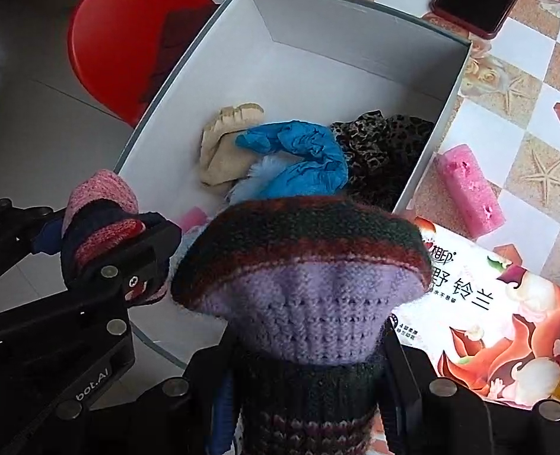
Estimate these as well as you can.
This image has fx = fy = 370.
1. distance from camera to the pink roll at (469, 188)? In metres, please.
0.237
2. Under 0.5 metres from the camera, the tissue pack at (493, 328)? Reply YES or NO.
YES
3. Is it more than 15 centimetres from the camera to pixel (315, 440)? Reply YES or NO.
NO
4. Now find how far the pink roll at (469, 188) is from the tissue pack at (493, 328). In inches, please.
4.0
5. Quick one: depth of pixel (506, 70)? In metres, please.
0.278
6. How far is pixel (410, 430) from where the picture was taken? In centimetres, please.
6.9
